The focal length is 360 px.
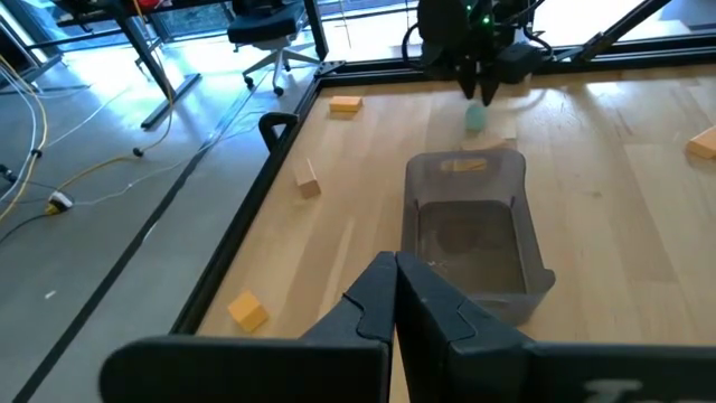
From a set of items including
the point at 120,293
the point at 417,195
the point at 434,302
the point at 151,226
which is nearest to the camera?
the point at 434,302

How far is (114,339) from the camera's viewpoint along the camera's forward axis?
1.487 metres

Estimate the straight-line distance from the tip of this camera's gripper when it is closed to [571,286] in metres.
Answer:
0.367

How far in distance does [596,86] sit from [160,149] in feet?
8.670

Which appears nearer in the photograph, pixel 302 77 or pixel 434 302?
pixel 434 302

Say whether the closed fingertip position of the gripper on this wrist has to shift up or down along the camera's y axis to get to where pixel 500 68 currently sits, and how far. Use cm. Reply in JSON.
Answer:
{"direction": "up", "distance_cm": 19.8}

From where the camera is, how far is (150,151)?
8.299 ft

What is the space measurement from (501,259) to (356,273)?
177mm

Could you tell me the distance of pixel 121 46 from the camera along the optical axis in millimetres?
4150

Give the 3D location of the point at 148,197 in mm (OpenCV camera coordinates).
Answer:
(-1270, -46, 2145)

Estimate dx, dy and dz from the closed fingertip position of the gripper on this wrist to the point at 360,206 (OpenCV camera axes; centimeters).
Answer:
(-1.1, -1.7, 42.8)

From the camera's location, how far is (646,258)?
39.9 centimetres

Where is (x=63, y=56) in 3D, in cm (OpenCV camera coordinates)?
(-361.3, -180.2, 434.3)

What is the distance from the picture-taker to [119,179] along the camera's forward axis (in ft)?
7.686

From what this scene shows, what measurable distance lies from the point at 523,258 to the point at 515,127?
0.853 ft

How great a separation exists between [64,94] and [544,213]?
15.418 feet

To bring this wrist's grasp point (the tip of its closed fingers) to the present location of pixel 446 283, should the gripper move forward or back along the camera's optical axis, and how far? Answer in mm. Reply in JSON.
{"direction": "back", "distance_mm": 28}

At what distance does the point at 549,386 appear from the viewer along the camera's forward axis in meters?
0.035

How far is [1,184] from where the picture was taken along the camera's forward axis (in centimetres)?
257.4

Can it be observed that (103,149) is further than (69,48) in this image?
No

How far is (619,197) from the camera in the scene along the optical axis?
18.06 inches

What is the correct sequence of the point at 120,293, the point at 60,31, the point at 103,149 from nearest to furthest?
1. the point at 120,293
2. the point at 103,149
3. the point at 60,31

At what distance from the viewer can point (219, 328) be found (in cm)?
44.0

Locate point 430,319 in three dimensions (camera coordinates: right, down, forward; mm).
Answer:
(13, 21, 66)

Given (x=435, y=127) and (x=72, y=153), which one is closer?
(x=435, y=127)

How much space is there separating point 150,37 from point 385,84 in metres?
4.291

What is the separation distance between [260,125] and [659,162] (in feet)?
2.110
